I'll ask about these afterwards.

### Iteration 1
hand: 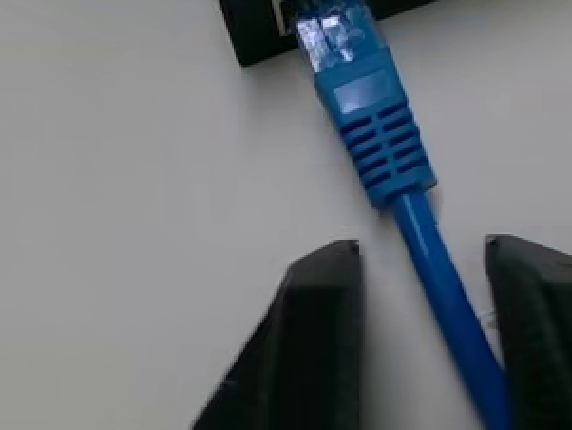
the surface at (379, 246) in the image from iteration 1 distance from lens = 10.5 cm.

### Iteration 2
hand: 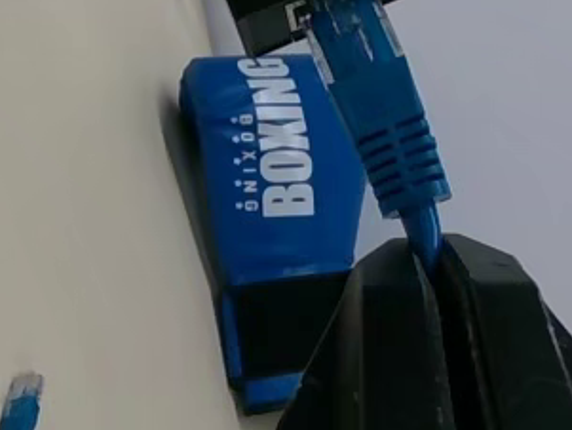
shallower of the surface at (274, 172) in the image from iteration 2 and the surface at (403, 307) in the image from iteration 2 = The surface at (403, 307) in the image from iteration 2.
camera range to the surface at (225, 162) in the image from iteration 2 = 53.1 cm.
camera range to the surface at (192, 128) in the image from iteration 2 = 56.8 cm.
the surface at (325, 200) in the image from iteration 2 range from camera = 54.0 cm.
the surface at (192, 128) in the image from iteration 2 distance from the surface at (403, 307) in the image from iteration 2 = 50.7 cm.
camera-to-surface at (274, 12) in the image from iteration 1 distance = 10.8 cm.
